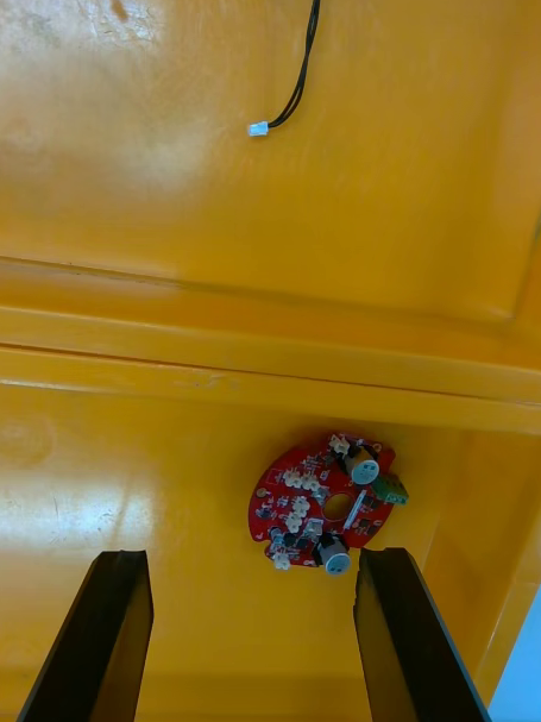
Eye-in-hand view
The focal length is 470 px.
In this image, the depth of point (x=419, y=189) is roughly 23.0 centimetres.
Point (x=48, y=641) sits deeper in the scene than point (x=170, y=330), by 12.4 centimetres.
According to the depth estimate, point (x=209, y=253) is 22.9 centimetres from the camera.
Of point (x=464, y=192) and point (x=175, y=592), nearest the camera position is point (x=464, y=192).
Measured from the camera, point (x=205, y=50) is 19.8 centimetres away.
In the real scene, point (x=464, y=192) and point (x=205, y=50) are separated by 14.0 centimetres, point to point.
